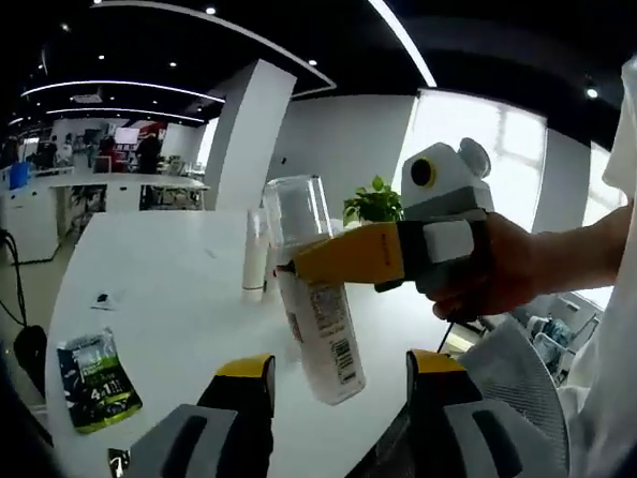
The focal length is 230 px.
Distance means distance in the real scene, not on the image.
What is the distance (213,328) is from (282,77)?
3.26 metres

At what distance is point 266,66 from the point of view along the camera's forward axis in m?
2.30

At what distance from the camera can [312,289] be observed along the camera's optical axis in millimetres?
98

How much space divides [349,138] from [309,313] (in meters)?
3.25

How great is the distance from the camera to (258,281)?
0.43 meters

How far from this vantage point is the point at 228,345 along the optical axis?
0.29 m

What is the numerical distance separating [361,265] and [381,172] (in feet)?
9.36

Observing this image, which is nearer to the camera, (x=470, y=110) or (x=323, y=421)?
(x=323, y=421)

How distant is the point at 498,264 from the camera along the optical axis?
0.425 feet

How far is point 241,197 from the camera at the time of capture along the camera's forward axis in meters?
2.87

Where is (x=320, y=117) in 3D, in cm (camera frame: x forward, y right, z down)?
(326.3, -0.8, -194.8)

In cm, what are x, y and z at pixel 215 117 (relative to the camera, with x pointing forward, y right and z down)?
(475.0, -268.3, -310.4)

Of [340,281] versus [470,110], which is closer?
[340,281]

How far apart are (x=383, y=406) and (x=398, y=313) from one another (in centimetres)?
30.8

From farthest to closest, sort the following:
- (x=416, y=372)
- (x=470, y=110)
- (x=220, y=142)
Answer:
(x=220, y=142)
(x=470, y=110)
(x=416, y=372)

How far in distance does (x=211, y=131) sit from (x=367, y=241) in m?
6.02

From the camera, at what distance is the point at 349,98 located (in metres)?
2.96

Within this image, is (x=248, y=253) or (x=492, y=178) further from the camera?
(x=492, y=178)

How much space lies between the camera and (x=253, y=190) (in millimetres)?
2972

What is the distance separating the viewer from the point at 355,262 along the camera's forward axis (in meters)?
0.09

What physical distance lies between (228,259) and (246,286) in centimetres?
20.6

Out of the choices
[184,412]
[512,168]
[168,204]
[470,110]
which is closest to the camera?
[184,412]

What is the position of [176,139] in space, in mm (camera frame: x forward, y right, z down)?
(4668, -3751, -2612)
